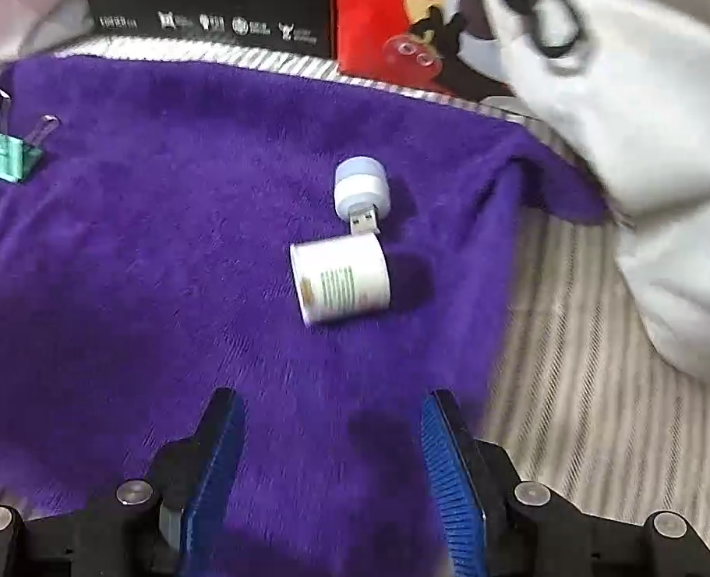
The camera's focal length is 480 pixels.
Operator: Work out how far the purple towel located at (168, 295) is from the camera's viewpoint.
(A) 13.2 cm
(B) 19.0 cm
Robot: (B)
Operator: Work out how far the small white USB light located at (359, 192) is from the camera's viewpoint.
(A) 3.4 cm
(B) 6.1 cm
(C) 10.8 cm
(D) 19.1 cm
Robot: (D)
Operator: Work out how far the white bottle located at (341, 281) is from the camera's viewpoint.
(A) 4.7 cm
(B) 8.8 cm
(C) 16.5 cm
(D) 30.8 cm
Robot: (C)
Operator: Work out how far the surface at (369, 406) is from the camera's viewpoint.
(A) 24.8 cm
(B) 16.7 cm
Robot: (B)
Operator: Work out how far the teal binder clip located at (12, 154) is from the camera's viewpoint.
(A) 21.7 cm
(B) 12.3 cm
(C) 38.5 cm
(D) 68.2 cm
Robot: (A)
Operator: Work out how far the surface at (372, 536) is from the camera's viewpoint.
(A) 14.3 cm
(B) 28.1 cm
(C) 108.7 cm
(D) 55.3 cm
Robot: (A)
